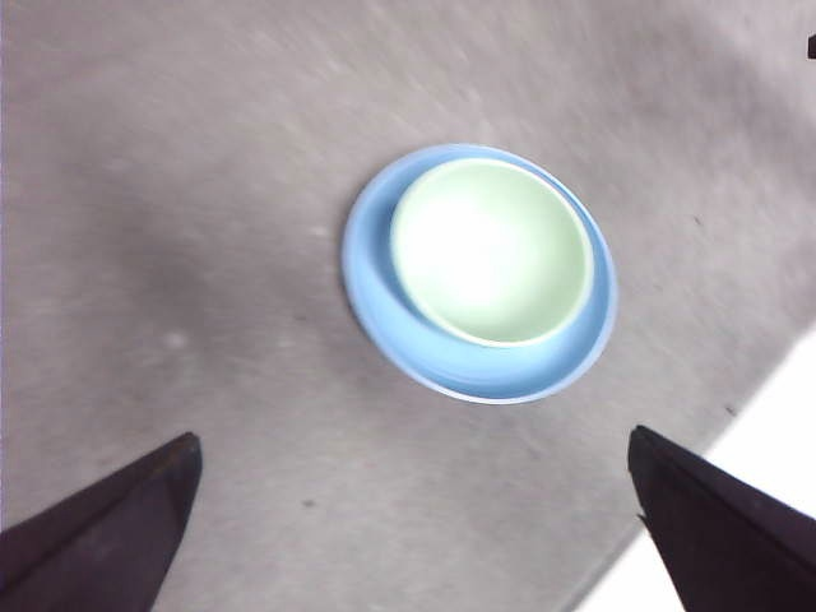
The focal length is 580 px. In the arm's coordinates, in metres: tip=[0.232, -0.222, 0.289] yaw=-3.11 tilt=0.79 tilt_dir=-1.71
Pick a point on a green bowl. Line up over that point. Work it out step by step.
Green bowl: at (491, 249)
Where the gripper would land: (351, 525)
Error right in the image ≈ 0.101 m
Error up in the image ≈ 0.202 m
Image right, in the arm's axes = (cos(yaw), sin(yaw)) = (cos(-3.11), sin(-3.11)) = (-1.000, -0.032)
Image up, in the arm's axes = (-sin(yaw), cos(yaw)) = (0.032, -1.000)
Move = error right × image right + error up × image up = 0.101 × (-1.000, -0.032) + 0.202 × (0.032, -1.000) = (-0.095, -0.205) m
Goal = tip + move = (0.232, -0.222) + (-0.095, -0.205) = (0.137, -0.427) m
Length of the move = √((-0.095)² + (-0.205)²) = 0.226 m
Lined up to begin with (within 0.02 m)? 0.226 ≥ 0.02, so no
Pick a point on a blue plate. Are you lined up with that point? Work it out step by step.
Blue plate: at (466, 370)
Where the gripper would land: (351, 525)
Error right in the image ≈ 0.076 m
Error up in the image ≈ 0.102 m
Image right, in the arm's axes = (cos(yaw), sin(yaw)) = (cos(-3.11), sin(-3.11)) = (-1.000, -0.032)
Image up, in the arm's axes = (-sin(yaw), cos(yaw)) = (0.032, -1.000)
Move = error right × image right + error up × image up = 0.076 × (-1.000, -0.032) + 0.102 × (0.032, -1.000) = (-0.073, -0.104) m
Goal = tip + move = (0.232, -0.222) + (-0.073, -0.104) = (0.159, -0.326) m
Length of the move = √((-0.073)² + (-0.104)²) = 0.127 m
Lined up (within 0.02 m)? 0.127 ≥ 0.02, so no
